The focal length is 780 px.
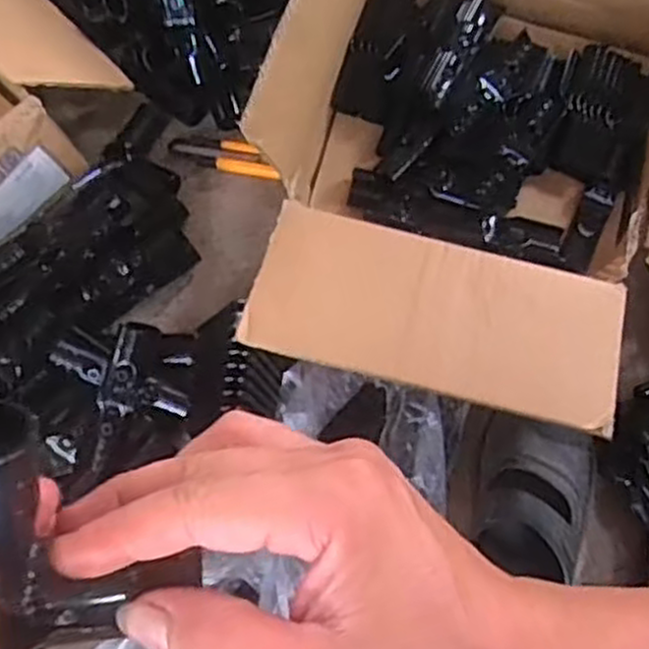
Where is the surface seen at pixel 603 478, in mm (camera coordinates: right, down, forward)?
(253, 140, 698)

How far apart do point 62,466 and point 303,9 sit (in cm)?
44.1

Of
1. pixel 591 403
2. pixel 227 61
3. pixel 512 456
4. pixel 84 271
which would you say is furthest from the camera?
pixel 227 61

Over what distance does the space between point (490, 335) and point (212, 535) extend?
16.64 inches

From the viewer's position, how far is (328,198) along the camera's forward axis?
0.761 m

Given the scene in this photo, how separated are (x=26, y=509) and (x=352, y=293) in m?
0.402

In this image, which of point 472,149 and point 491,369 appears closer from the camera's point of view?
point 491,369

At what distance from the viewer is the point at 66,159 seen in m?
0.777

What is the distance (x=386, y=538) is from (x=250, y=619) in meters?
0.048

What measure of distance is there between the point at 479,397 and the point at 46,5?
612mm

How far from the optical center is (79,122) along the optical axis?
86.4 cm

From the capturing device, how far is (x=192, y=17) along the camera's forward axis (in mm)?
806

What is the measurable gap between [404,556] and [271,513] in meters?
0.041

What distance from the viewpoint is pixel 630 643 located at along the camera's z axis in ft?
0.829

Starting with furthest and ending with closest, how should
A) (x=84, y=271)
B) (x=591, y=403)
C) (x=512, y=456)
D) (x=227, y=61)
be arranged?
(x=227, y=61) → (x=84, y=271) → (x=512, y=456) → (x=591, y=403)

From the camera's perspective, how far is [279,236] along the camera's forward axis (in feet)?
2.176

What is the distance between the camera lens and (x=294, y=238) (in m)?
0.658

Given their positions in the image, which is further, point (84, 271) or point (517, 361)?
point (84, 271)

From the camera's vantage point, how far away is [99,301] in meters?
0.755

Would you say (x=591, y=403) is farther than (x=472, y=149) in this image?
No

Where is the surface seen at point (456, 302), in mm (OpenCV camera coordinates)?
(109, -18, 638)

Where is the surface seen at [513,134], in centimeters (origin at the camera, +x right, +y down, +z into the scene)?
(18.5, -18.7, 74.3)

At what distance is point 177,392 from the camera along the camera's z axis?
74.9 centimetres
